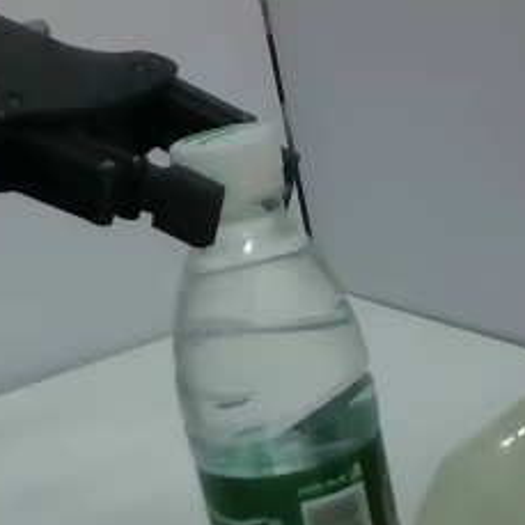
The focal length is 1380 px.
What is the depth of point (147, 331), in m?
0.98
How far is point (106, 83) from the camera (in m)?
0.43
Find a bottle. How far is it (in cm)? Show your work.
Location: (276, 393)
Edge pixels: (193, 449), (376, 414)
Apparent span = √((376 - 193)² + (449 - 414)²) = 186 px
Actual span ≈ 5.9 cm
Depth = focal length · actual span / apparent span = 1380 · 5.9 / 186 = 43.8 cm
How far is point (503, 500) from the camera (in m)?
0.55
